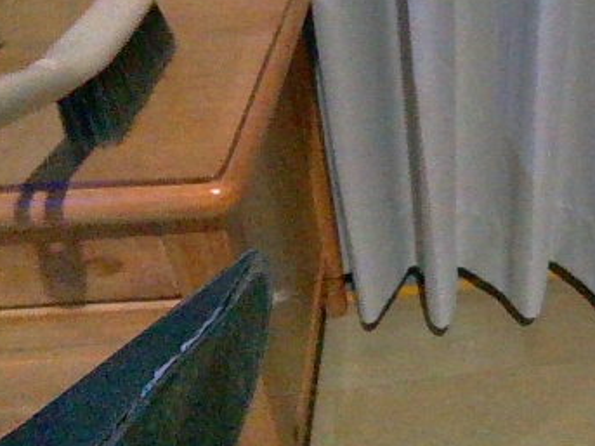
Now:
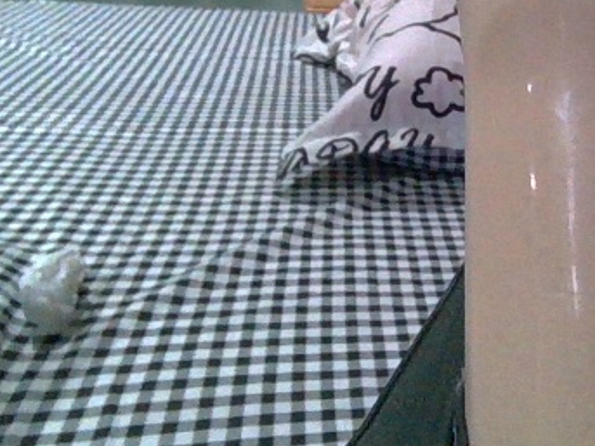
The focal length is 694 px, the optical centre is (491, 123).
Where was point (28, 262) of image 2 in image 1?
out of view
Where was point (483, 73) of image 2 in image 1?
moved
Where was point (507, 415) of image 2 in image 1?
moved
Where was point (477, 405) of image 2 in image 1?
moved
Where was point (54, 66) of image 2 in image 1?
out of view
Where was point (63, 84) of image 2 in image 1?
out of view
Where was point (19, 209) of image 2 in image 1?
out of view
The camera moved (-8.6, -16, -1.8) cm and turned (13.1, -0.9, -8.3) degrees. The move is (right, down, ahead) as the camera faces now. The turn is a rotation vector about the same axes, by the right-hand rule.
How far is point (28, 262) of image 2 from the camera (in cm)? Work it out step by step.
Same point in image 1: out of view, so can't triangulate
Depth ≈ 62.8 cm
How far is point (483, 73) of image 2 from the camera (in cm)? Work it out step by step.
Same point in image 1: it moved, so can't triangulate
Depth ≈ 7.7 cm
